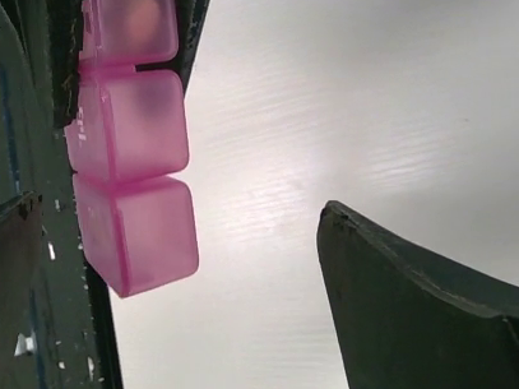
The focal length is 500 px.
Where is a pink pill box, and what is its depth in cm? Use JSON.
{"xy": [138, 231], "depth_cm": 11.9}
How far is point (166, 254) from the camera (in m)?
0.123
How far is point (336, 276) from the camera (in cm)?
13.0
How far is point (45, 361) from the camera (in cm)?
39.6
